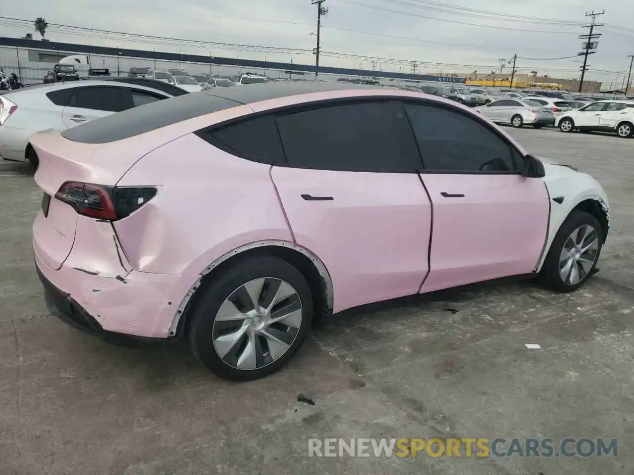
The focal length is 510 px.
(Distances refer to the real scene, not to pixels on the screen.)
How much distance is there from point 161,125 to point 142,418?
1517 millimetres

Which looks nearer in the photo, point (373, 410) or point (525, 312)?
point (373, 410)

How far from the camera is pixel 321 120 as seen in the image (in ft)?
9.97

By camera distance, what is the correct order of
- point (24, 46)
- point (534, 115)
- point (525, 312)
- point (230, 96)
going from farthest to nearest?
point (24, 46) → point (534, 115) → point (525, 312) → point (230, 96)

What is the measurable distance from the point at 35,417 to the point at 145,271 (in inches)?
36.5

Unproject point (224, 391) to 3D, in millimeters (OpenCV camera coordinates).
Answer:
(-509, 845, 2805)

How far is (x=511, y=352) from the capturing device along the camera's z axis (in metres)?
3.34

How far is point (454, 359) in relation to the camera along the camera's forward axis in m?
3.22

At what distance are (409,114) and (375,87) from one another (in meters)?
0.32

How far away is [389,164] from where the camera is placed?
3.20 metres

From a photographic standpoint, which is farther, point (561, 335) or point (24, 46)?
point (24, 46)

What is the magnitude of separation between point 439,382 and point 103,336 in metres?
1.85

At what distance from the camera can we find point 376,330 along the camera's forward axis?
11.7ft

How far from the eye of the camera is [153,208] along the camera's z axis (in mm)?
2412

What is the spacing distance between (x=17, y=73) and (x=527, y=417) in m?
48.1

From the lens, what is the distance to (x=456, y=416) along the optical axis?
2668mm

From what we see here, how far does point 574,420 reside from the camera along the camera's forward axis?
8.74ft

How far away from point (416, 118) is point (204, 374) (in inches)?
82.6

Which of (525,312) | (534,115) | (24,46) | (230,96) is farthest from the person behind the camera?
(24,46)

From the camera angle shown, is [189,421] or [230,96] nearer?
[189,421]

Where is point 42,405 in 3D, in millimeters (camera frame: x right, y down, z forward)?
(-1402, 861, 2615)

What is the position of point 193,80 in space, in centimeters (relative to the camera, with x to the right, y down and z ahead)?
(-667, -849, 2766)

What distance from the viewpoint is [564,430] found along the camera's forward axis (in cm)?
259
